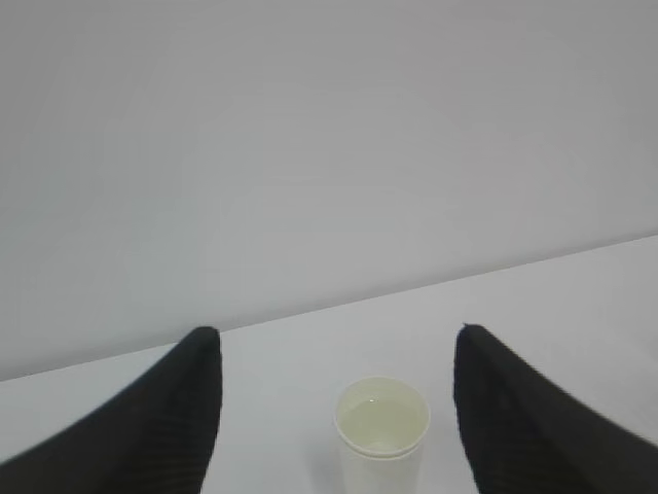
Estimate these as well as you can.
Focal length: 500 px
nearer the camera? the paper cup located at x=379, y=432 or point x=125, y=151 The paper cup located at x=379, y=432, I think.
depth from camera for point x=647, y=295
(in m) About 0.635 metres.
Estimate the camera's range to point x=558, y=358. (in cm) The depth is 53.1 centimetres.
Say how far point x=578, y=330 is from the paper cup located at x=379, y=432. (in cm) Around 30.0 centimetres, point to point.
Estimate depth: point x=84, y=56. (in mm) Approximately 436 millimetres.
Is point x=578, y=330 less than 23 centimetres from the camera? no
